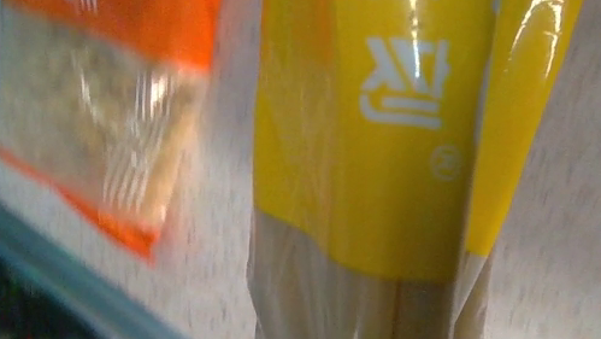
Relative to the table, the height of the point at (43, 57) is 3 cm.
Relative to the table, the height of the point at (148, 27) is 3 cm.
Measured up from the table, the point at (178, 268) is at 0 cm.
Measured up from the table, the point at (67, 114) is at 3 cm.
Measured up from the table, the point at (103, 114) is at 3 cm.
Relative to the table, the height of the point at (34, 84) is 3 cm.
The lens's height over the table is 24 cm.
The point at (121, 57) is 3 cm above the table.
